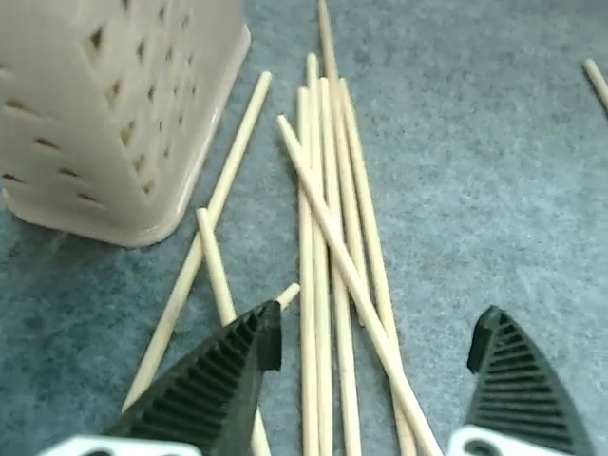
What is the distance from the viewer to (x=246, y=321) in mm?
114

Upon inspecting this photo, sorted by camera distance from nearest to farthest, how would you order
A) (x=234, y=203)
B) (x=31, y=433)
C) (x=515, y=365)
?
(x=515, y=365) → (x=31, y=433) → (x=234, y=203)

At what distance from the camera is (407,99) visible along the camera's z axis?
261mm

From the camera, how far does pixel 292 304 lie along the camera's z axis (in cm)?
19.0

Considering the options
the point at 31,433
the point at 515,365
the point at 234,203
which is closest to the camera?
the point at 515,365

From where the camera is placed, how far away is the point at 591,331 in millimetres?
201

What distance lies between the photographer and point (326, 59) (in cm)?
26.7

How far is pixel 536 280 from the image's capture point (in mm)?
210

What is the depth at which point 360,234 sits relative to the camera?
21.2 centimetres

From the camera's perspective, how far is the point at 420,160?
0.238 metres

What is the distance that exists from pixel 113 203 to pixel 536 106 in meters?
0.252

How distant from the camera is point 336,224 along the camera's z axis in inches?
8.10

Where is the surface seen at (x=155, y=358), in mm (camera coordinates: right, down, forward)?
(-64, 51, 169)

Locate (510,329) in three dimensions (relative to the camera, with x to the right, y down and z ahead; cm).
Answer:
(4.9, 2.6, 10.9)

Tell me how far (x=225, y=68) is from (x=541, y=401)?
22.5 cm

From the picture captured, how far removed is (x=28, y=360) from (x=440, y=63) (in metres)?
0.275

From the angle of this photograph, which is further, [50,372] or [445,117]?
[445,117]

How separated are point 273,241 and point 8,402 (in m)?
0.118

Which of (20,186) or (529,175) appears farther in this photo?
(529,175)

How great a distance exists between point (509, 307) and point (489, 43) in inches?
7.67

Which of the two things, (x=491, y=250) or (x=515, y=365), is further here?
(x=491, y=250)

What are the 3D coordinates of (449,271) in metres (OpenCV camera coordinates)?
(0.063, 0.020, 0.206)

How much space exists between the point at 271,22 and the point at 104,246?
0.584ft
